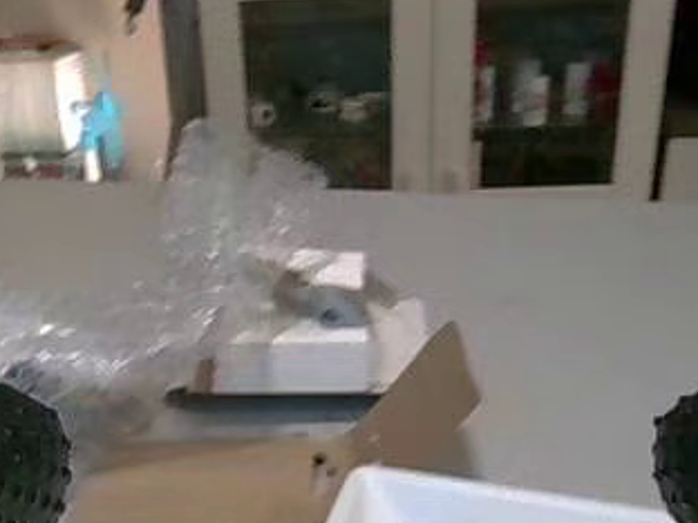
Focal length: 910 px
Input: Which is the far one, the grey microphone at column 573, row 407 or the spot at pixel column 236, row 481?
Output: No grey microphone in view, so I can't say.
